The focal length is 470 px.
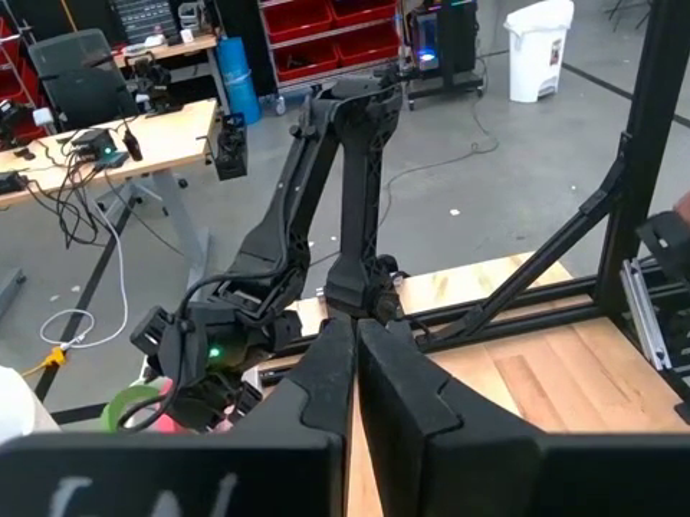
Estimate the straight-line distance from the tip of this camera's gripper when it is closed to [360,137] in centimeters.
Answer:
48.6

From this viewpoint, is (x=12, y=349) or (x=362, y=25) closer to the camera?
(x=12, y=349)

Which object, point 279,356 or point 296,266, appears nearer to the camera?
point 296,266

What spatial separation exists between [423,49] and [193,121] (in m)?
2.537

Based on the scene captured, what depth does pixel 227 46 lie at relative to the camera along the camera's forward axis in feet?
12.756

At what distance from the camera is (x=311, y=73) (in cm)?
443.4

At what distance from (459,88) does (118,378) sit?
3.403m

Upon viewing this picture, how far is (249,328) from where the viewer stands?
18.52 inches

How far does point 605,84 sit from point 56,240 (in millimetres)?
4297

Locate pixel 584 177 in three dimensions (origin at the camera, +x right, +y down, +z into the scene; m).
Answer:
(1.376, -0.468, 2.772)

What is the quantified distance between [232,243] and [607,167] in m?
2.257

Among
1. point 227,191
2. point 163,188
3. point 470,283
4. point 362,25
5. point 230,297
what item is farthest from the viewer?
point 362,25

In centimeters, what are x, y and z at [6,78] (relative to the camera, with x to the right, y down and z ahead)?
(-266.8, -142.4, 347.5)

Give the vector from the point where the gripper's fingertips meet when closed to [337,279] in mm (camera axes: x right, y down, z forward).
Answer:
(-15, 9, 539)

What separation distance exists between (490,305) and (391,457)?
655 mm

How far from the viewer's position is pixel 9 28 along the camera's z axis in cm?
347.3

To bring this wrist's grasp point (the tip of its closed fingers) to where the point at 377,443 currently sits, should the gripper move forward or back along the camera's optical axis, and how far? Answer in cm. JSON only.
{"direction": "back", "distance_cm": 2.1}

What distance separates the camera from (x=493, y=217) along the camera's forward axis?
2.584m

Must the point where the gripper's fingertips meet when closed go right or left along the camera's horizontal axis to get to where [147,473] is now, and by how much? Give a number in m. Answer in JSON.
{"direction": "left", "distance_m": 0.018}

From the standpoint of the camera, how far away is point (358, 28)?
427.8 centimetres

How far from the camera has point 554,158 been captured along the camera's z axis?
9.795 ft

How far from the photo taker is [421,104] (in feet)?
13.297

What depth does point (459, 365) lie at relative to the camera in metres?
0.707

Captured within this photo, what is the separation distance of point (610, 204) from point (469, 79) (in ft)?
11.943

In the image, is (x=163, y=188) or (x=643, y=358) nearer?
(x=643, y=358)

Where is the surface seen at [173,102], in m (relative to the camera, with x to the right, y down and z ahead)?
(-0.918, -0.832, 2.427)

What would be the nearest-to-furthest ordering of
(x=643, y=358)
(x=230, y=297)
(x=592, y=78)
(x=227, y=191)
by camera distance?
(x=230, y=297) → (x=643, y=358) → (x=227, y=191) → (x=592, y=78)
